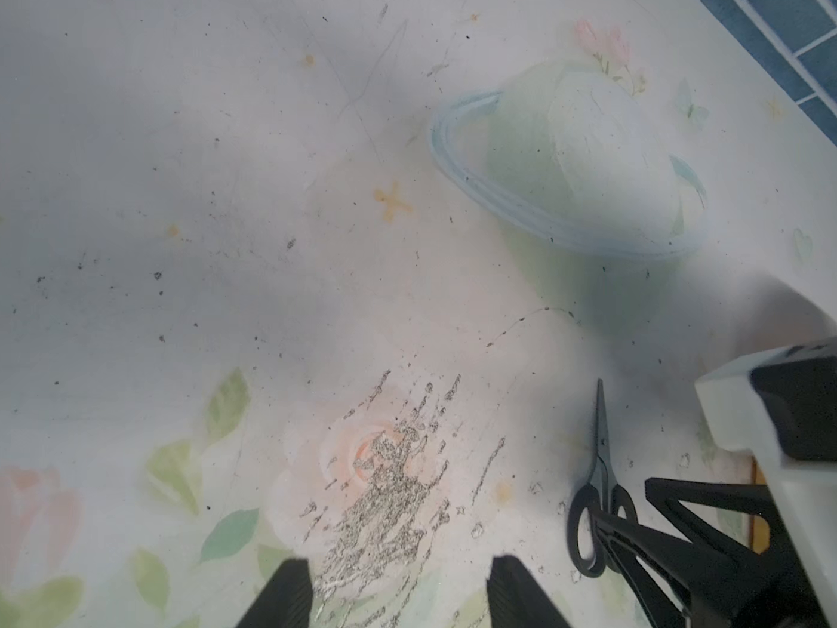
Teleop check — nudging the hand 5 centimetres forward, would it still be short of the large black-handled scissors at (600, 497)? Yes
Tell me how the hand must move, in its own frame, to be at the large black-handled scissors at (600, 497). Right 0.134 metres, down 0.124 metres, forward 0.129 metres
